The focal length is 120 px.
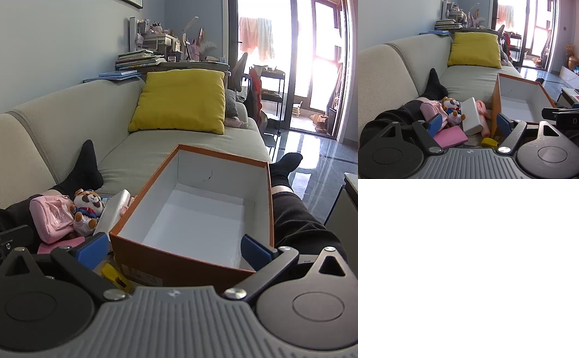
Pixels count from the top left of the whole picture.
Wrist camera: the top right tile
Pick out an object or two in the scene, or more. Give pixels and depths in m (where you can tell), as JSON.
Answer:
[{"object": "white power bank", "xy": [471, 116], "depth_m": 0.370}, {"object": "flat pink case", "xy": [450, 137], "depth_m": 0.308}, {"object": "pink tube", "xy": [483, 117], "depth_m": 0.387}, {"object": "yellow cushion", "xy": [475, 49], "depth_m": 0.966}, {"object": "box", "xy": [495, 105]}, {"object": "beige sofa", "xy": [382, 77], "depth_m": 0.311}]

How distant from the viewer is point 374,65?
285mm

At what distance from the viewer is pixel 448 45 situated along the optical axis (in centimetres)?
100.9

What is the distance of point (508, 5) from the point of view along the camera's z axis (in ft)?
8.22

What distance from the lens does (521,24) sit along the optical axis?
2549mm

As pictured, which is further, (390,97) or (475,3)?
(475,3)

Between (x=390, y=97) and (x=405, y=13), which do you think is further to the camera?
(x=405, y=13)

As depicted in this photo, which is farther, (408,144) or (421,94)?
(421,94)

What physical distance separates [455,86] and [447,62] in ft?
1.32

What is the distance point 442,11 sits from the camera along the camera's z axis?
1299 millimetres

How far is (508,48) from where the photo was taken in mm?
1779

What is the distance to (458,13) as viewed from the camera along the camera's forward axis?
140.7 centimetres

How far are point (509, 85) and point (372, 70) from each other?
544mm

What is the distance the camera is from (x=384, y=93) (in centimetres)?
30.1

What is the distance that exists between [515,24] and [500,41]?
4.991 ft

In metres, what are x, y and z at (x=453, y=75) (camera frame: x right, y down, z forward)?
(-0.099, -0.090, 0.751)

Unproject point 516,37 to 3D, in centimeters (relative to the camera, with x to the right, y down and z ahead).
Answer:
(95.6, -105.4, 208.4)

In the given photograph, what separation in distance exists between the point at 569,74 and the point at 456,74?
8.361 ft
